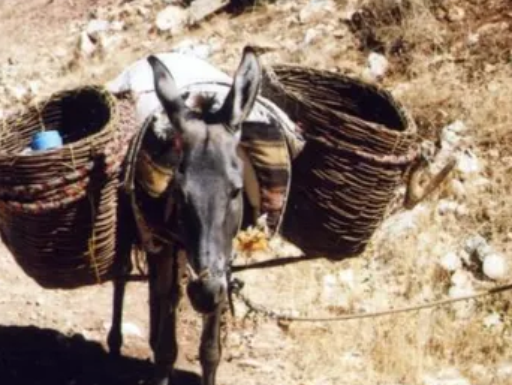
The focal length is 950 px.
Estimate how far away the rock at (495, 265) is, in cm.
511.3
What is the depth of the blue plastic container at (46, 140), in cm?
348.2
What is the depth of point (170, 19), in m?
9.180
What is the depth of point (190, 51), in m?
8.273
